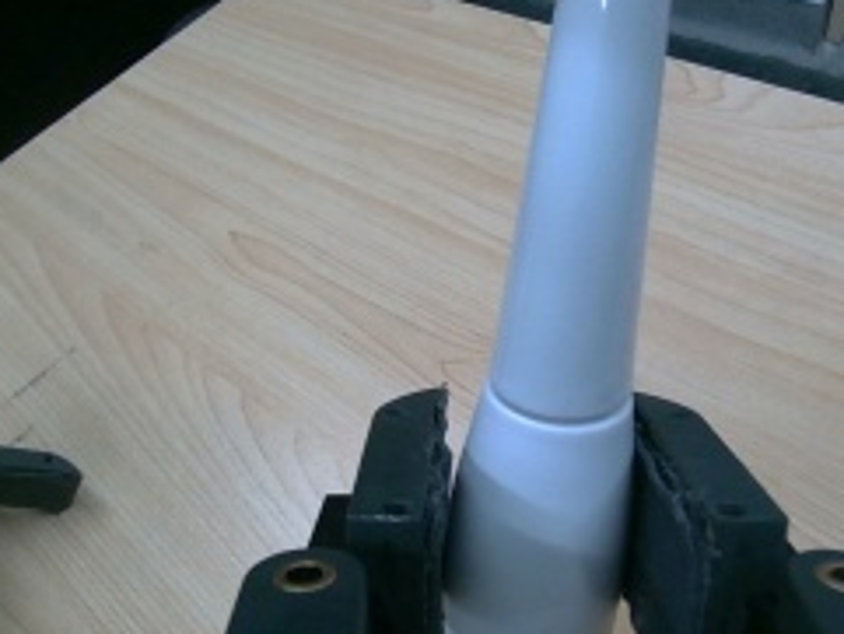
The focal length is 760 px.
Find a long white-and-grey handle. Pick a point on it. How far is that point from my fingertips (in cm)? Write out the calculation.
Where the fingertips would meet: pixel (524, 464), depth ≈ 11.2 cm
Long white-and-grey handle: pixel (562, 369), depth ≈ 8.2 cm
Ahead = object depth - fingertip depth = 8.2 - 11.2 = -3.0 cm
Right of the fingertips ≈ 0.2 cm
Down from the fingertips ≈ -1.2 cm
Straight-line distance = sqrt(ahead^2 + right^2 + down^2) = sqrt((-3.0)^2 + 0.2^2 + (-1.2)^2) = 3.2 cm
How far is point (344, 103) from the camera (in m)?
0.36
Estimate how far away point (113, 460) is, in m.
0.27
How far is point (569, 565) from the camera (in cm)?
9.0
